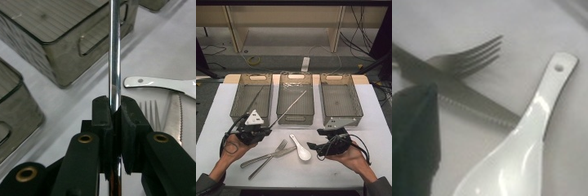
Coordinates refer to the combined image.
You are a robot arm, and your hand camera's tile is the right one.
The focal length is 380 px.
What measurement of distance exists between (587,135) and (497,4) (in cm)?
12.5

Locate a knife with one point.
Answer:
(428, 76)

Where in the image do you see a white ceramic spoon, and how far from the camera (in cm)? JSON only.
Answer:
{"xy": [506, 179], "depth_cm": 21.3}

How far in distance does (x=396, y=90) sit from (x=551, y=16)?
0.396 ft

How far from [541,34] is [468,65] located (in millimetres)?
56

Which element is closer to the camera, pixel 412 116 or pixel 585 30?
pixel 412 116

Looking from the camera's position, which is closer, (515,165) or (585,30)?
(515,165)

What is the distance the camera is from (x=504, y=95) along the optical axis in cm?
24.3

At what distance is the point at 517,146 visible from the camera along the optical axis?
8.70 inches

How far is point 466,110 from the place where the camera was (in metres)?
0.240

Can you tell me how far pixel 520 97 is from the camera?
0.789ft

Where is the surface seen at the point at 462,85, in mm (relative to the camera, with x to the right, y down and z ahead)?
(-17, -9, 245)

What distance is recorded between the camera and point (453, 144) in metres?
0.230

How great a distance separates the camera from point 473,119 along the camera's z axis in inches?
9.33

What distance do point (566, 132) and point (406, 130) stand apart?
0.157 meters

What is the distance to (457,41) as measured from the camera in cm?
27.3

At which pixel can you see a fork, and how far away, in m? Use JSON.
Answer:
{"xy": [464, 58], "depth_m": 0.262}

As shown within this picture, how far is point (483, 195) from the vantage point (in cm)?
20.8

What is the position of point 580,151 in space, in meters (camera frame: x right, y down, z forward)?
(0.052, 0.030, 0.216)
